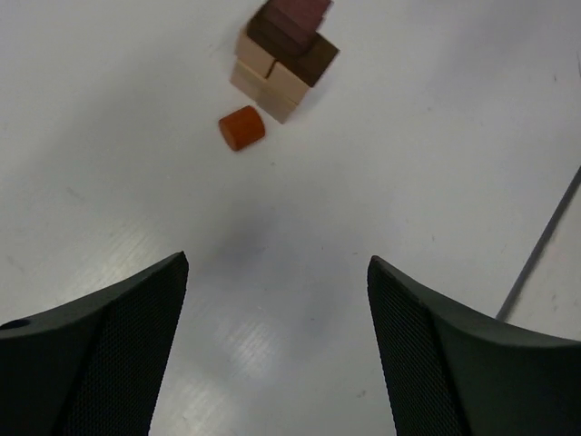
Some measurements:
Does the orange-brown block at column 242, row 129 fit in 60 mm of space side to side? Reply YES or NO. Answer: YES
Now determine: the dark brown block at column 310, row 65 or the orange-brown block at column 242, row 129, which is farther from the camera? Answer in a sentence. Answer: Between the dark brown block at column 310, row 65 and the orange-brown block at column 242, row 129, the object deeper in the scene is the orange-brown block.
